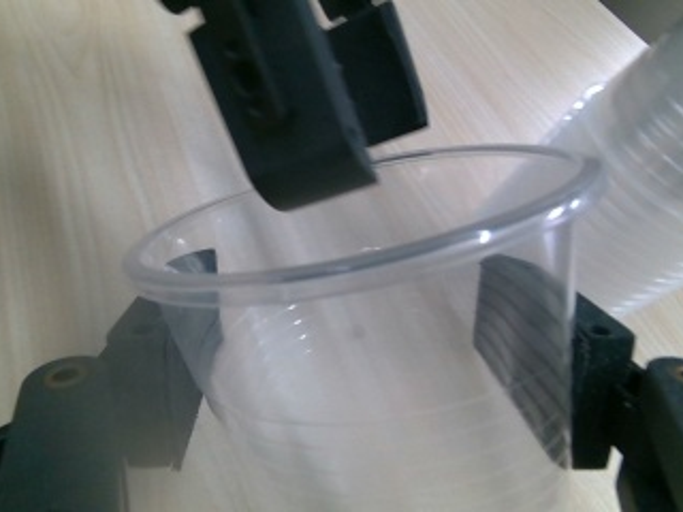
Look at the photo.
**Question:** please estimate depth for the surface at 453,472
(A) 2 cm
(B) 4 cm
(C) 3 cm
(D) 8 cm
**Answer:** (D) 8 cm

**Question:** What's the camera's distance to the surface at 615,227?
(A) 25 cm
(B) 15 cm
(C) 9 cm
**Answer:** (B) 15 cm

**Question:** Along the viewing direction, how far away is the surface at 278,156?
(A) 9 cm
(B) 4 cm
**Answer:** (A) 9 cm

